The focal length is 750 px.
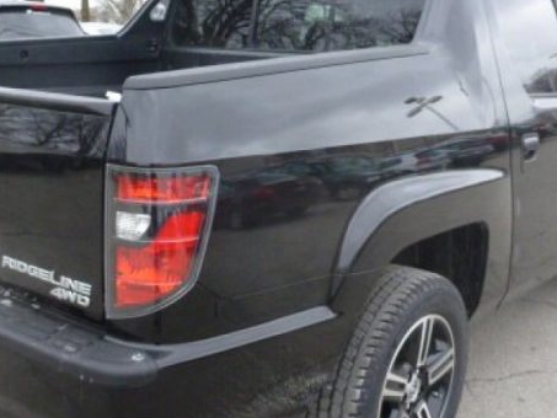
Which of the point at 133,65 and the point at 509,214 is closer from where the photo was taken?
the point at 509,214

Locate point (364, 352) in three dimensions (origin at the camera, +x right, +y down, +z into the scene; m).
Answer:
(0.27, 0.45, 2.38)

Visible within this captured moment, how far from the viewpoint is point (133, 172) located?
5.92ft

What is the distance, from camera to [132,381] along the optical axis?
180 centimetres

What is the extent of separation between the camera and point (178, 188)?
1.83m

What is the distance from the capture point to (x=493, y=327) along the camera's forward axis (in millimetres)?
4254

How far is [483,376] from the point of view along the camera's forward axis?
3645mm

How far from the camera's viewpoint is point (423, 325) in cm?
261

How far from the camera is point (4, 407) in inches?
78.8

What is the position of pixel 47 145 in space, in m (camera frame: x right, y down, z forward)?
(-0.61, -0.17, 1.94)

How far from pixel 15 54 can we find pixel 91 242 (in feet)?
6.13

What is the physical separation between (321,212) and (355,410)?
67 centimetres

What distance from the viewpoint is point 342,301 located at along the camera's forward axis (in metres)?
2.24

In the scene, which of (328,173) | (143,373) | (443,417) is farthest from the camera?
(443,417)

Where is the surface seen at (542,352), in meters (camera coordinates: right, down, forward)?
(1.35, 0.73, 3.94)

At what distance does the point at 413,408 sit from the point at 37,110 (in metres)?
1.64

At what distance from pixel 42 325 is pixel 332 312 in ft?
2.71

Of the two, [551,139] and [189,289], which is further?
[551,139]

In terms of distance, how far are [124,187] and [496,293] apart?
1833 mm

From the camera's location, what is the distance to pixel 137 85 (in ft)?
5.95

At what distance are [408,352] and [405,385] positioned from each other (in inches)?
4.4

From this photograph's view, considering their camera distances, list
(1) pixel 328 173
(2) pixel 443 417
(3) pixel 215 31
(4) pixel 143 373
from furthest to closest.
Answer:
(3) pixel 215 31 → (2) pixel 443 417 → (1) pixel 328 173 → (4) pixel 143 373

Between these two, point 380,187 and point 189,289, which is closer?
point 189,289
